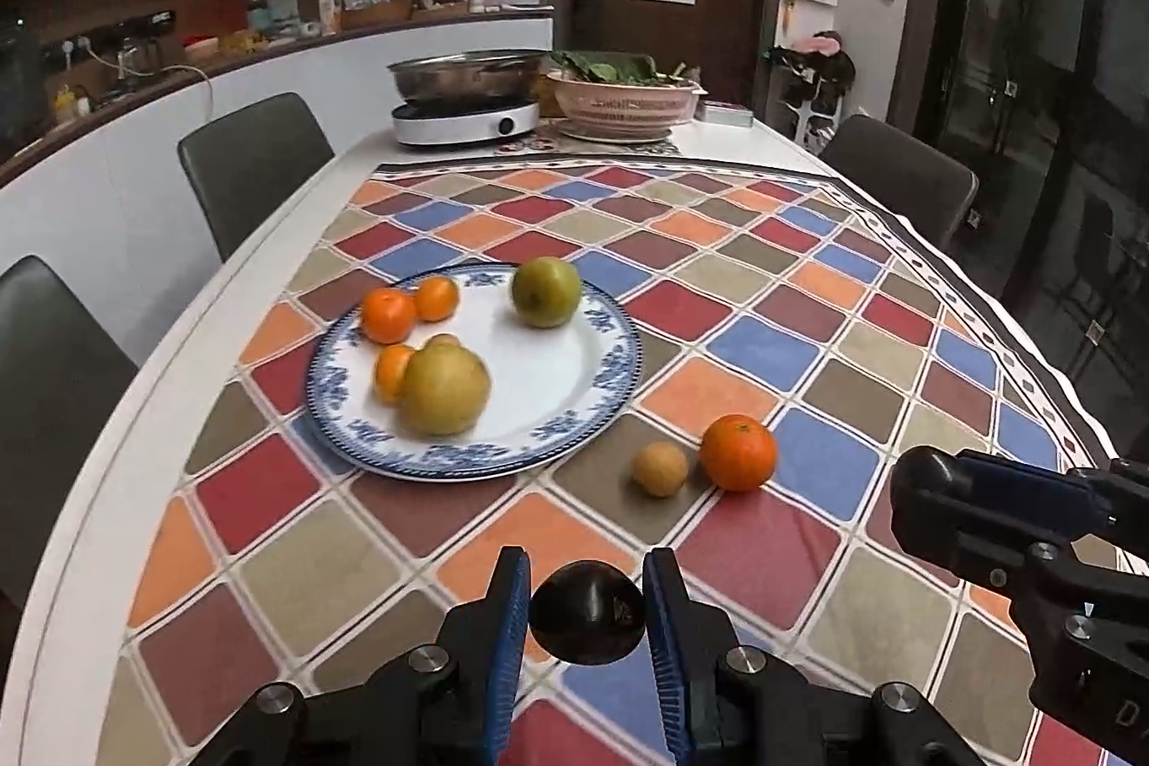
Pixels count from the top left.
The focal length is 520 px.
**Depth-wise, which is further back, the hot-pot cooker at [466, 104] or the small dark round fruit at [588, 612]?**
The hot-pot cooker sits farther back.

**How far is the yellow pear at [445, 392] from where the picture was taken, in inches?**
It's roughly 10.0 inches from the lens.

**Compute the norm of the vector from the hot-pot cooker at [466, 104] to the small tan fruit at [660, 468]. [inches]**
roughly 27.6 inches

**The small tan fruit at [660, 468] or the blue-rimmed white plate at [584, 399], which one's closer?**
That's the small tan fruit.

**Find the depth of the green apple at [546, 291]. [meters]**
That's 0.325 meters.

